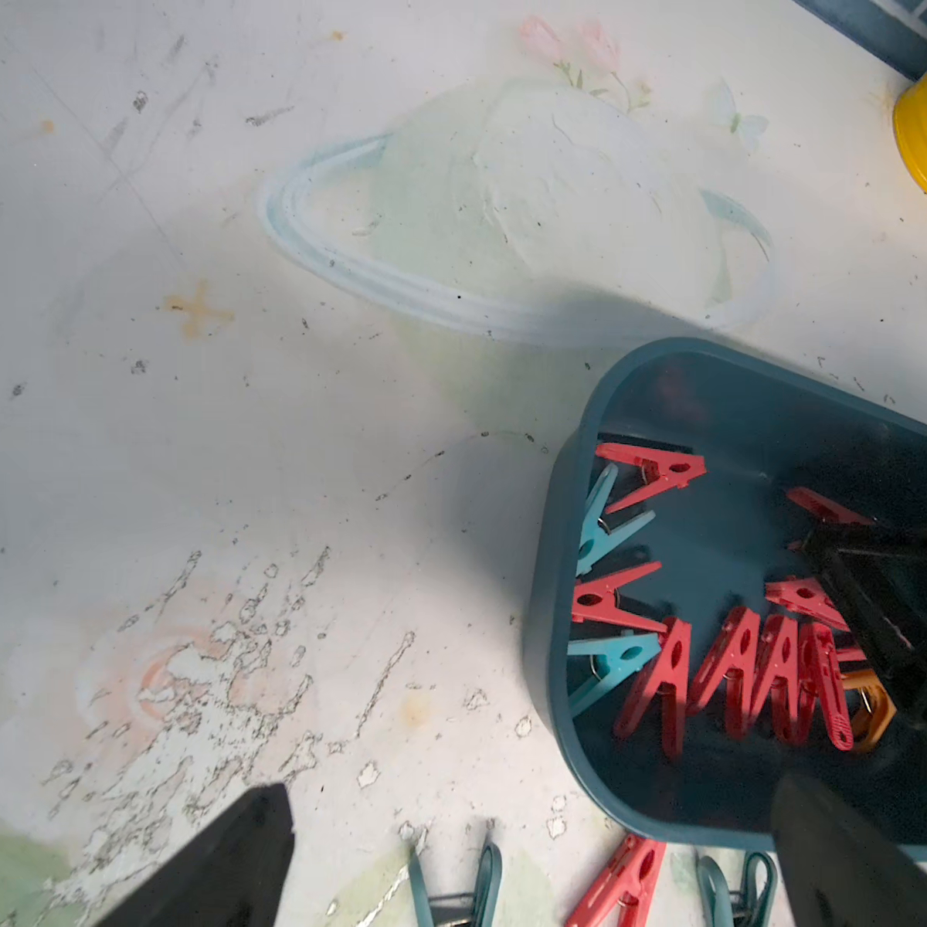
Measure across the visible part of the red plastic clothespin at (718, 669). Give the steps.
Physical size ≈ 2.6 cm
Opposite edges: (699, 667), (754, 675)
Size in the image = sqrt((754 - 699)^2 + (675 - 667)^2) = 56 px
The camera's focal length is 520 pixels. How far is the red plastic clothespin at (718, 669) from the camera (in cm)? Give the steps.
Distance = focal length * physical size / size in the image = 520 * 2.6 / 56 = 24.1 cm
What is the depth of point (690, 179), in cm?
29.7
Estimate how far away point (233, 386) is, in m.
0.203
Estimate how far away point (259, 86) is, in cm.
22.5
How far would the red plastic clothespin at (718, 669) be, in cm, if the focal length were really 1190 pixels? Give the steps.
Distance = focal length * physical size / size in the image = 1190 * 2.6 / 56 = 55.2 cm
